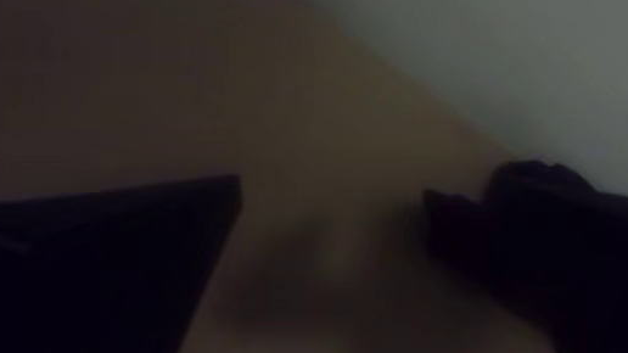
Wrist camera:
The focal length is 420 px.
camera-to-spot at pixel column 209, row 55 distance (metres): 0.372
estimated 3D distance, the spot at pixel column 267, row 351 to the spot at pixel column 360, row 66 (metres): 0.392
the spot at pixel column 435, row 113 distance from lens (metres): 0.500
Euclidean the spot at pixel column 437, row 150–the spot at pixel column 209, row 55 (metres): 0.252
